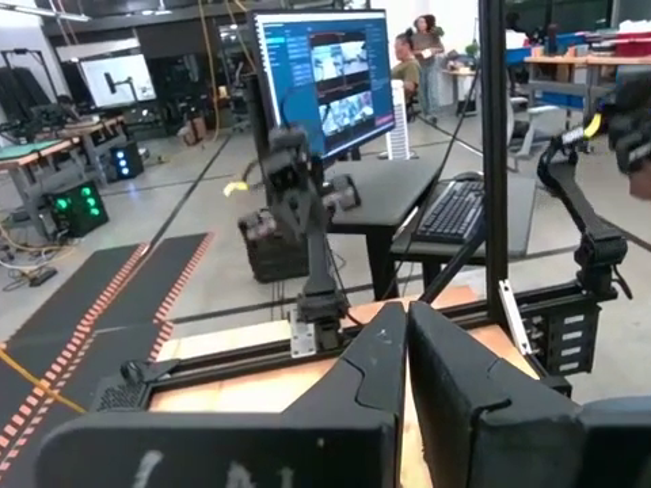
Operator: between point (376, 98) and point (38, 118) which is further from camera
Answer in a sentence.
Robot: Comparing how far point (376, 98) and point (38, 118) are from the camera, the farther is point (38, 118).
Operator: Which is nearer to the camera, would you say: point (25, 300) or point (18, 357)? Answer in a sentence.
Robot: Of point (25, 300) and point (18, 357), nearest the camera position is point (18, 357).
Operator: What's the depth of point (140, 279) in this frame? Answer in a sentence.
Robot: From where the picture was taken, point (140, 279) is about 3.42 metres away.
Operator: Give me the range from the camera to point (190, 48). Answer in a sentence.
Robot: The distance between the camera and point (190, 48) comes out to 6.07 metres.
Operator: depth of point (115, 30)
Answer in a sentence.
Robot: Relative to the camera, point (115, 30) sits at a depth of 5.82 metres.
